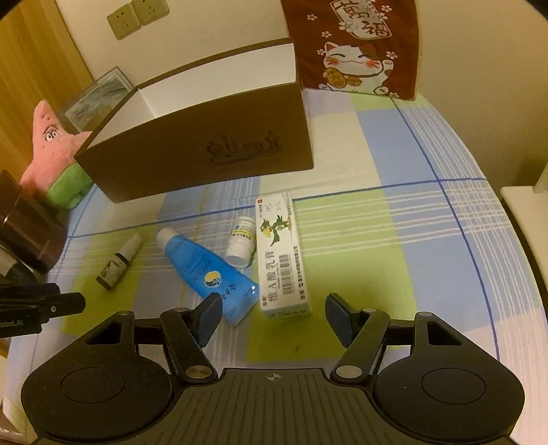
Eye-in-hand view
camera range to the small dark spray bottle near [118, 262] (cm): 27.9
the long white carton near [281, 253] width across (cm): 4.0
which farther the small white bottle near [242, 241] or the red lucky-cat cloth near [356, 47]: red lucky-cat cloth
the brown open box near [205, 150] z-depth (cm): 29.0
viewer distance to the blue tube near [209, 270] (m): 0.244
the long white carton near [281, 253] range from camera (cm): 22.5
